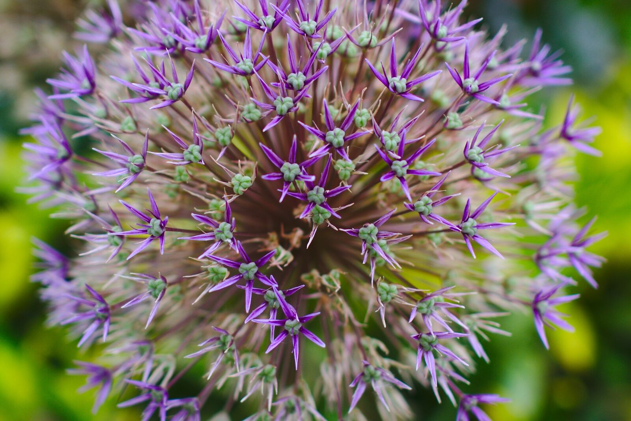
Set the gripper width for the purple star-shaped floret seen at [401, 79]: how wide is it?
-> 0.6 inches
